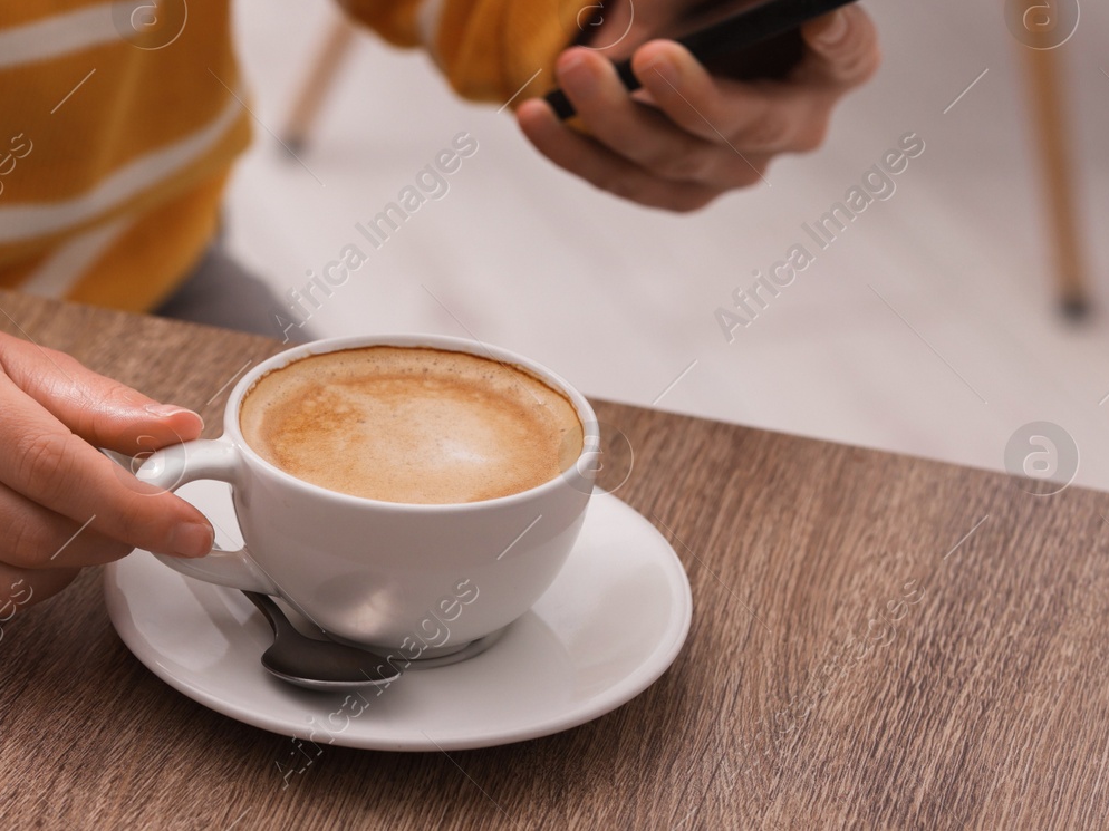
[INFO] the metal spoon near (x=337, y=657) to the white coffee cup near (x=384, y=539) straight line: 4.1 centimetres
[INFO] depth at the metal spoon near (x=337, y=657): 64.3 centimetres
[INFO] the white saucer longest visible dimension: 14.1 centimetres
[INFO] the white coffee cup distance to camera: 62.1 centimetres
